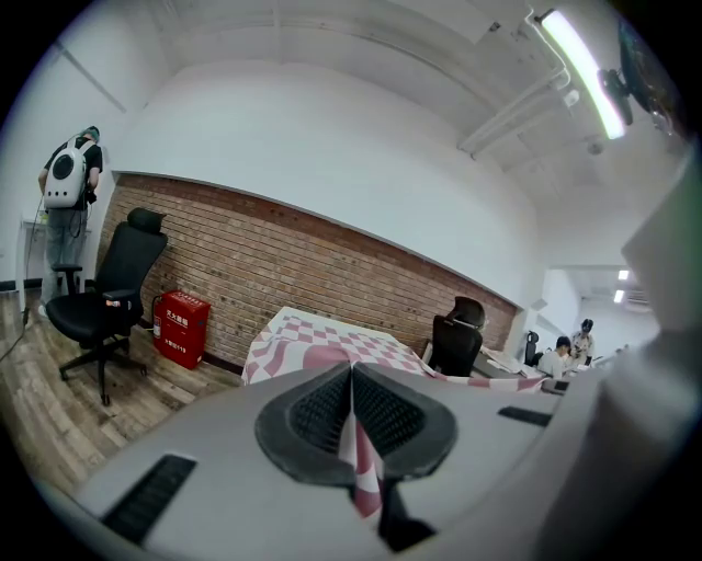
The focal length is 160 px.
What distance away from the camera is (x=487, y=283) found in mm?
1486

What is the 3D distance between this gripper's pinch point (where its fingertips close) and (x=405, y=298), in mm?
1409

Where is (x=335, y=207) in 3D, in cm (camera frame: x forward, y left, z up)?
(113.4, 10.6, 52.3)

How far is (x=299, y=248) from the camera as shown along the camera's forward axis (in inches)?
48.54

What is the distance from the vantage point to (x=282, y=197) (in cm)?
105.9

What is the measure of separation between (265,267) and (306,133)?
113.2 centimetres

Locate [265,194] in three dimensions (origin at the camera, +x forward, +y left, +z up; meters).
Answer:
(1.034, 0.598, 0.612)

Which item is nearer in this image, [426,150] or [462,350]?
[462,350]

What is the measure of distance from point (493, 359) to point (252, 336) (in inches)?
84.23

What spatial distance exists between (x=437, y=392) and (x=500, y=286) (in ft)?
7.440

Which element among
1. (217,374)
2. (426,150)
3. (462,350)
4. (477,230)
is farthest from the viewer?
(477,230)

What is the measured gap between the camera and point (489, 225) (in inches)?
57.08

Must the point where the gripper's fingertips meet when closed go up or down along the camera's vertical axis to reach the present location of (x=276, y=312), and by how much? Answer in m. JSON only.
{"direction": "down", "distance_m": 0.203}

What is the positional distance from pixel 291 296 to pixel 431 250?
1207 mm

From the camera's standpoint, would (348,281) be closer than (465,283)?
Yes

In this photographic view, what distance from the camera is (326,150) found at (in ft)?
3.564

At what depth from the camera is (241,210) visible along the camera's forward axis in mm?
1123

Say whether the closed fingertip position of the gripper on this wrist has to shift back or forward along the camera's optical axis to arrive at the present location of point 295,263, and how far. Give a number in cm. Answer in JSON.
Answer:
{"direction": "forward", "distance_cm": 112.1}

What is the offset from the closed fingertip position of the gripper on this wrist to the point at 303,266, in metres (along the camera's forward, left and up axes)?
(1.134, 0.365, 0.155)

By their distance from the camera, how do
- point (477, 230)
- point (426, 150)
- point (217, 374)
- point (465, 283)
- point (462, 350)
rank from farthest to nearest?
1. point (465, 283)
2. point (477, 230)
3. point (426, 150)
4. point (217, 374)
5. point (462, 350)

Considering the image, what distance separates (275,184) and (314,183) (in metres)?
0.279

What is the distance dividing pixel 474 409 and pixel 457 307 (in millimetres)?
1404

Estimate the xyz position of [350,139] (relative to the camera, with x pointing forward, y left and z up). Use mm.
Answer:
(1114, -5, 1147)

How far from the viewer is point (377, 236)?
1.213 meters

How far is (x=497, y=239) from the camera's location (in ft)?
4.879

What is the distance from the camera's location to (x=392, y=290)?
1.398m

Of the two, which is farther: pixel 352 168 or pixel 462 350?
pixel 352 168
